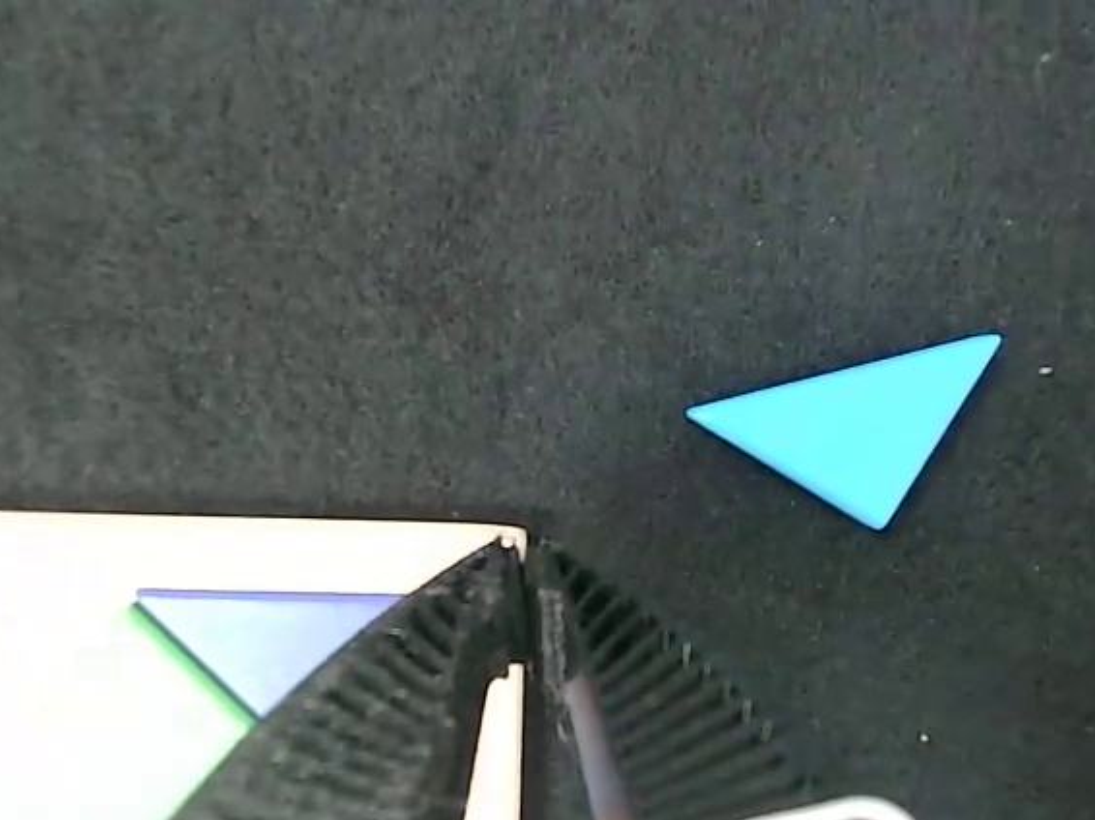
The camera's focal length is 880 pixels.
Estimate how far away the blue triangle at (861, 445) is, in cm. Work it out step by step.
Physical size ≈ 2.5 cm
Edges: (843, 371), (882, 526)
Size in the image = sqrt((882 - 843)^2 + (526 - 371)^2) = 160 px
Distance from the camera = focal length * physical size / size in the image = 880 * 2.5 / 160 = 13.8 cm
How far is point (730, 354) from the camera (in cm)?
13.9
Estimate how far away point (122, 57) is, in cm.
13.5
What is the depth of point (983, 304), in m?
0.138
